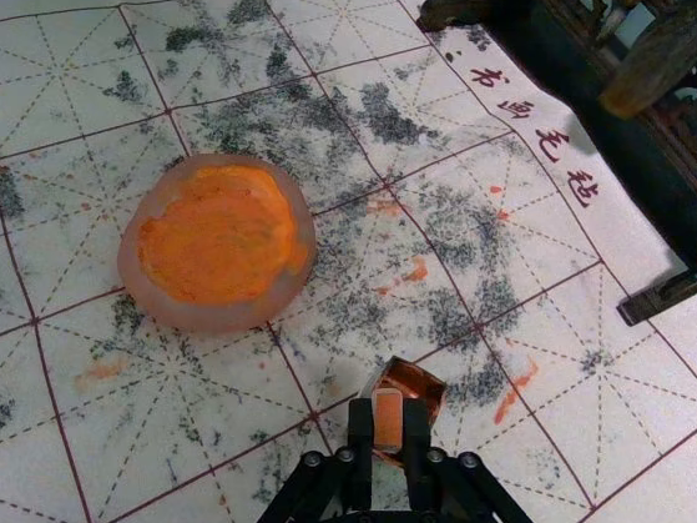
distance camera to the glossy brown holder near (419, 387): 203mm
which farther the block near (388, 420) vs the spot at (600, 331): The spot at (600, 331)
estimated 3D distance, the glossy brown holder near (419, 387) to the block near (388, 420): 54mm
nearest to cam (the spot at (59, 87)|the spot at (377, 345)): The spot at (377, 345)
